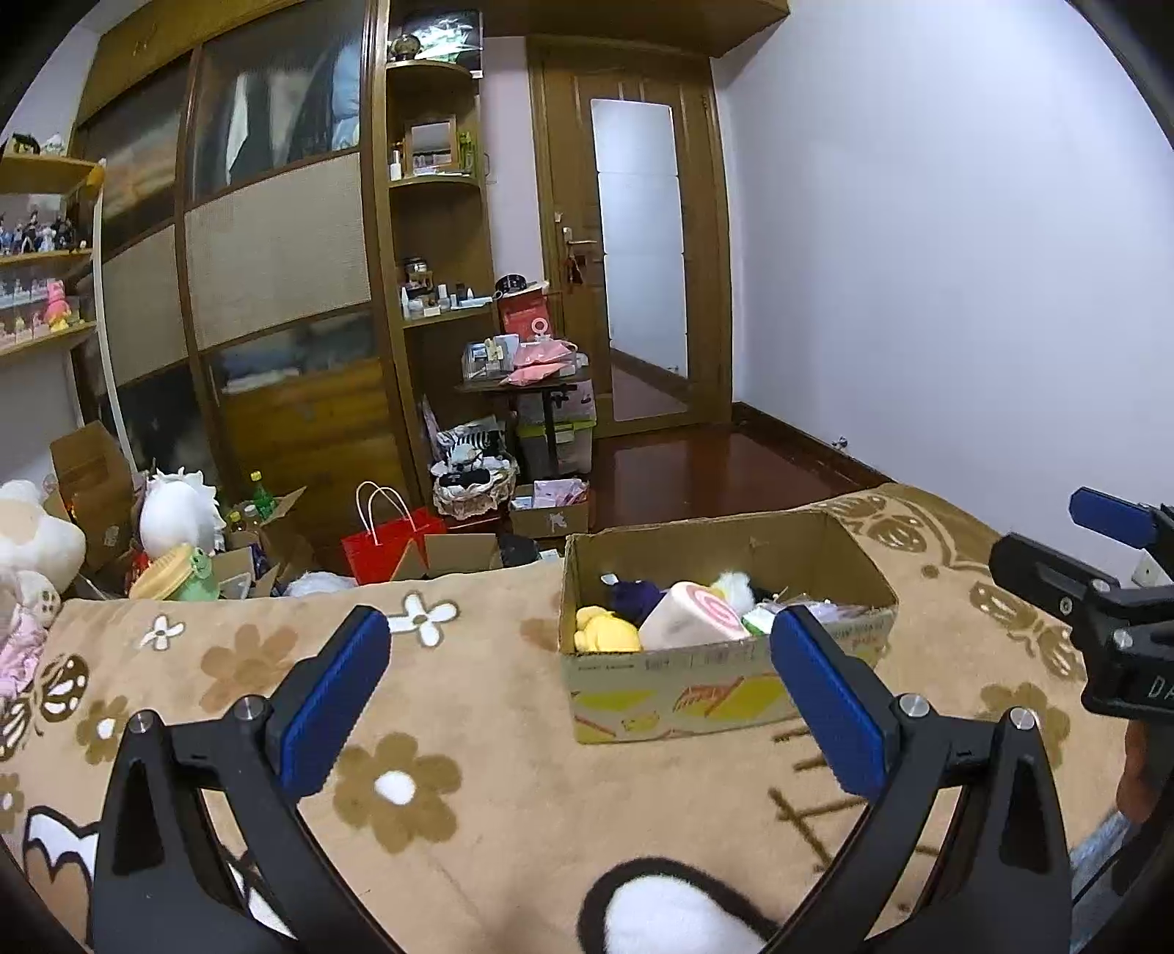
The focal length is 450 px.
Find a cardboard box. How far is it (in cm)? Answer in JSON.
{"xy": [548, 521], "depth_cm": 135.5}
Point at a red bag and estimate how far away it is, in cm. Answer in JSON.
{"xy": [373, 551], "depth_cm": 87.4}
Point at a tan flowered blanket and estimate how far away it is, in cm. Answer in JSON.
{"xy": [462, 813], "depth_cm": 25.3}
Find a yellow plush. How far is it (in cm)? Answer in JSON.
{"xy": [601, 630], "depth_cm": 33.5}
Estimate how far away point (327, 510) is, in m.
1.394
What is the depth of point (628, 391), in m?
2.160
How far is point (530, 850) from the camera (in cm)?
22.6
